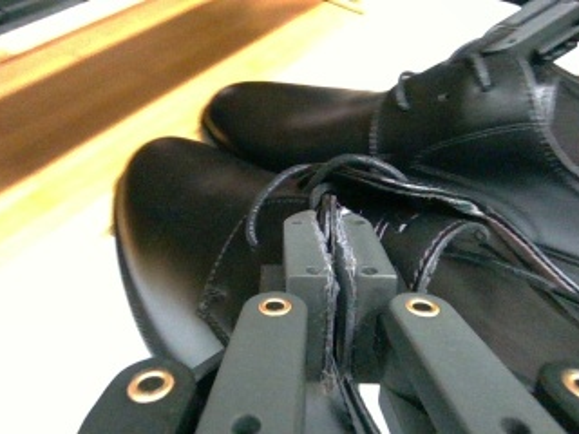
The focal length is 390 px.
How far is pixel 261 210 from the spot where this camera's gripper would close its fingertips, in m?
0.051

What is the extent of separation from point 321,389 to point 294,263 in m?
0.027

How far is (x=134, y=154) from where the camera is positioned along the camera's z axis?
0.771 feet

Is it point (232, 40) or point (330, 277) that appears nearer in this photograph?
point (330, 277)

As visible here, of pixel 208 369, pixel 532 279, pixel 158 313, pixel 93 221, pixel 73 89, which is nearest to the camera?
pixel 208 369

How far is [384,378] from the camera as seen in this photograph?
2.99 inches

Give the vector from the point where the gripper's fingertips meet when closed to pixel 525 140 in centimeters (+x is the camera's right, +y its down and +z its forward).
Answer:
(8.4, -3.8, 4.0)

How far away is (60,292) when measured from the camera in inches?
8.48

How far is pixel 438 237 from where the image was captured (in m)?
0.110

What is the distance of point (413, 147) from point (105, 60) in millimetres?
286

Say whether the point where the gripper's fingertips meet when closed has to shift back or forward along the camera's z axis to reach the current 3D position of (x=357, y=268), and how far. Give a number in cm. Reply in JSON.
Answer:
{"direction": "back", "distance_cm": 3.4}

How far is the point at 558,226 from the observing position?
15.7 cm

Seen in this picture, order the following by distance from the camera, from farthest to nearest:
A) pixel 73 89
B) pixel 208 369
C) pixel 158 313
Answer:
1. pixel 73 89
2. pixel 158 313
3. pixel 208 369

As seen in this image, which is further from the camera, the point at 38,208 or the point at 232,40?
the point at 232,40

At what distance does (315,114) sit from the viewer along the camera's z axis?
0.230 m

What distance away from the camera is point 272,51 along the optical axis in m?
0.361

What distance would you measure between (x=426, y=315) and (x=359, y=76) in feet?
1.031

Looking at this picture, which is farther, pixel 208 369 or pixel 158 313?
pixel 158 313

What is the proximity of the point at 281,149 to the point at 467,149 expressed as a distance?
0.354 ft

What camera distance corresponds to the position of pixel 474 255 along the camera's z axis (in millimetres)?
117

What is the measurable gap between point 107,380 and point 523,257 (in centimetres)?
18.8

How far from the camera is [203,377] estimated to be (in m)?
0.060

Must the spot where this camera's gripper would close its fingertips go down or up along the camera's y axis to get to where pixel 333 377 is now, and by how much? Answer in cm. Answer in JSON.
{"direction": "down", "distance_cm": 2.6}

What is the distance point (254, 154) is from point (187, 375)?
0.677ft

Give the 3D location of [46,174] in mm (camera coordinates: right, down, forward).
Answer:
(-163, -28, 261)

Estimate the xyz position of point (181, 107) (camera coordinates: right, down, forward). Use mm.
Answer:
(-84, -86, 308)

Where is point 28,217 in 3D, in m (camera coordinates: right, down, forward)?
(-0.161, 0.001, 0.240)
